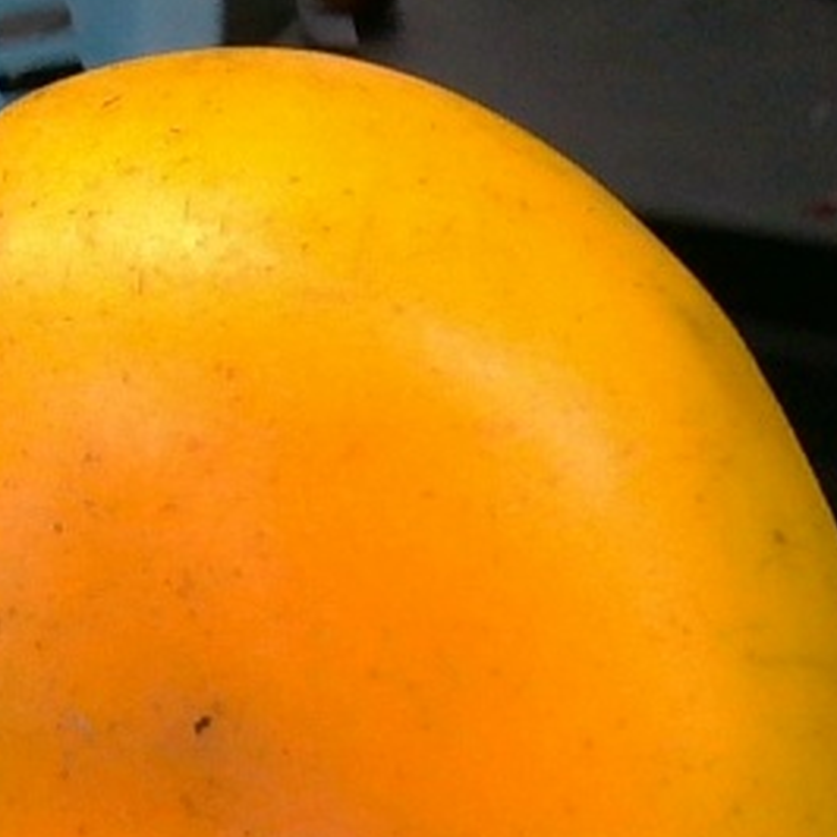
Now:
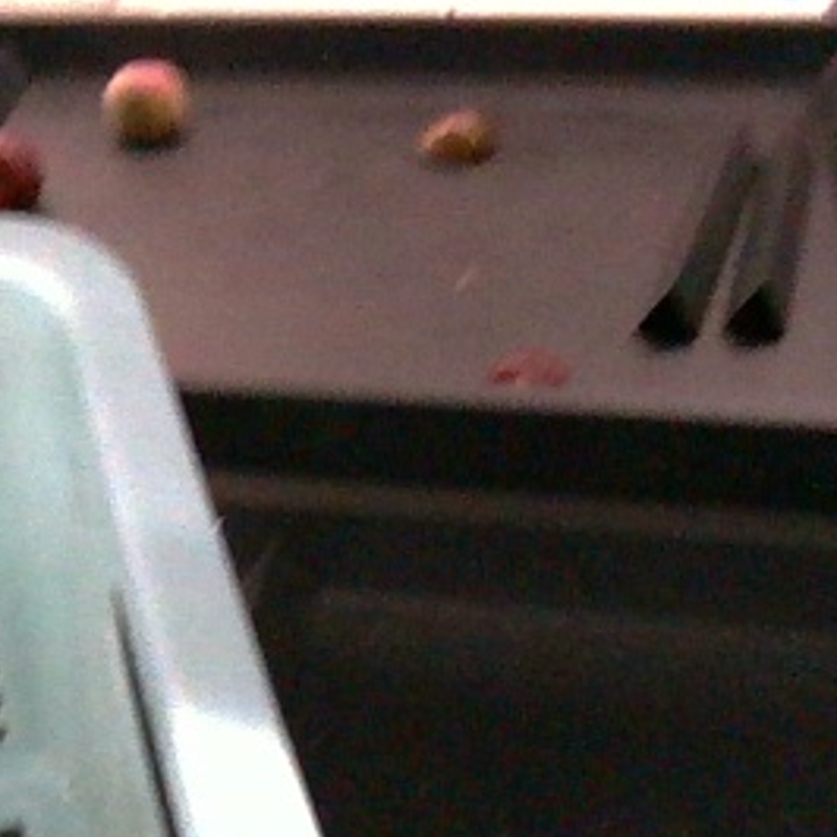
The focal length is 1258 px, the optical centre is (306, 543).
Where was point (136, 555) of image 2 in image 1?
hidden
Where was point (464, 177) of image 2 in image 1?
out of view
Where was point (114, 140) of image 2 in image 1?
out of view
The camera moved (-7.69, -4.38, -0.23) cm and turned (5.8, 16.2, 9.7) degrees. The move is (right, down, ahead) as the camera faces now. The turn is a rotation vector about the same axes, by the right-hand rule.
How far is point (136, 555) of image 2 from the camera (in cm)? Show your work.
Same point in image 1: hidden, so can't triangulate
Depth ~ 22.7 cm
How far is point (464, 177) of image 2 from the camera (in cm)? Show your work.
Same point in image 1: out of view, so can't triangulate
Depth ~ 118.5 cm
